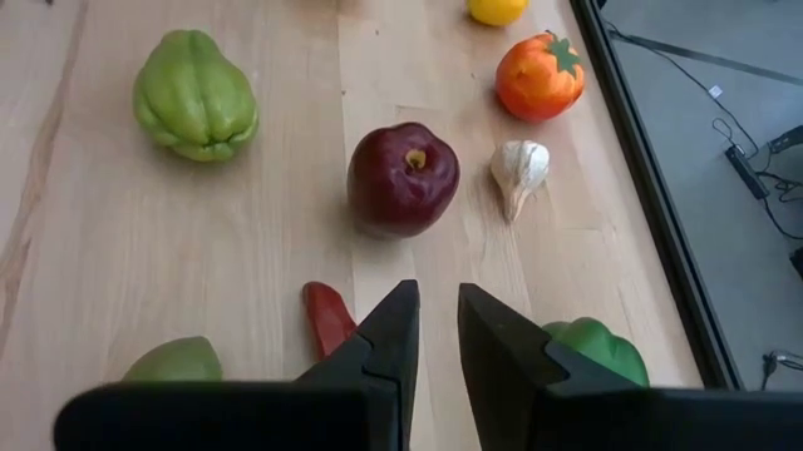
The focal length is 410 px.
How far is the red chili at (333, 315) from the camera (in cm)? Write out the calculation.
Actual size ≈ 2.4 cm
Edge pixels: (309, 322), (348, 312)
Size in the image = √((348 - 309)² + (322 - 312)²) = 40 px
Distance from the camera = focal length × actual size / size in the image = 410 × 2.4 / 40 = 24.6 cm
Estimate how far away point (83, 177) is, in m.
0.255
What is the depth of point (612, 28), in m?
2.200
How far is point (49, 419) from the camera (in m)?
0.205
